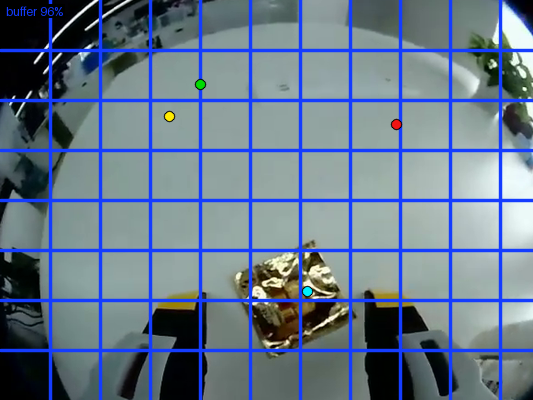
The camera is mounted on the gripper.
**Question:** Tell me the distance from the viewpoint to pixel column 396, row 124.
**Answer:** ~18.9 cm

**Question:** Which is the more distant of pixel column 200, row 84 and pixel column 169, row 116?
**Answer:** Pixel column 200, row 84

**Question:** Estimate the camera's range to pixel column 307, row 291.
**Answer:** ~11.7 cm

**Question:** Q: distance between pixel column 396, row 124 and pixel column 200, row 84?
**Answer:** ~29.1 cm

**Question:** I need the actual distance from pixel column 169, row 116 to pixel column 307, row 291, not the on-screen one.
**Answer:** ~26.1 cm

